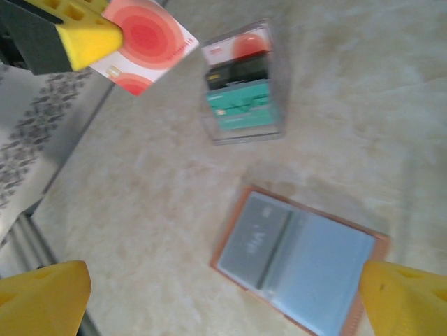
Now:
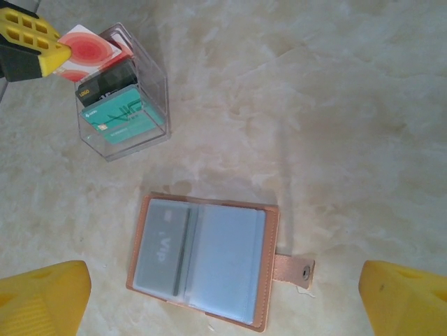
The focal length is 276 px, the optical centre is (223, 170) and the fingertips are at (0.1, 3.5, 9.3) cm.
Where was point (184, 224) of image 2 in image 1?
[282, 225]
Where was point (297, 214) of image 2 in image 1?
[411, 251]
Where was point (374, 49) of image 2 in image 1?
out of view
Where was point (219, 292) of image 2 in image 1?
[306, 302]
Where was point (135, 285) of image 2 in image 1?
[219, 266]
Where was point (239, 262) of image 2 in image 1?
[335, 279]
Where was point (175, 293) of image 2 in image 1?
[258, 287]
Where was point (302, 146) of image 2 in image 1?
[434, 183]
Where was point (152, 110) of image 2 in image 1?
[274, 107]
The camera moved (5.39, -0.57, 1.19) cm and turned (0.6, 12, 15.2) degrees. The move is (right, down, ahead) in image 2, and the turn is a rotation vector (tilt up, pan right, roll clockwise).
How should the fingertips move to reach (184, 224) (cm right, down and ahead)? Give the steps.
In image 1: (282, 225)
Lens distortion: small
Corrected for the turn = (282, 225) rotated by (-0.6, -12, -15.2) degrees = (236, 217)
Disparity in x = 236 - 184 = 52 px
Pixels from centre = 236 - 223 = 13 px
Depth = (focal length * move right - pixels from centre * move ahead) / disparity = (276 * 5.39 - 13 * 1.19) / 52 = (1487.64 - 15.47) / 52 = 1472.17 / 52 = 28.3 cm
Right of the camera = (x - centre x) * depth / focal length = (184 - 223) * 28.3 / 276 = -4.0 cm
Down from the camera = (y - centre y) * depth / focal length = (224 - 170) * 28.3 / 276 = 5.5 cm
From the fingertips = (right, down, depth) - fingertips = (-4.0, 5.5, 28.3) - (0.1, 3.5, 9.3) = (-4.1, 2.0, 19.0) cm
Between the fingers? no
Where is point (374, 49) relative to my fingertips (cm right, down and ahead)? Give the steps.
In image 1: out of view, so can't triangulate
Estimated depth ~ 25.1 cm
Right of the camera ~ 13.9 cm
Down from the camera ~ -11.2 cm
From the fingertips = (right, down, depth) - fingertips = (13.9, -11.2, 25.1) - (0.1, 3.5, 9.3) = (13.8, -14.7, 15.8) cm
Between the fingers? no
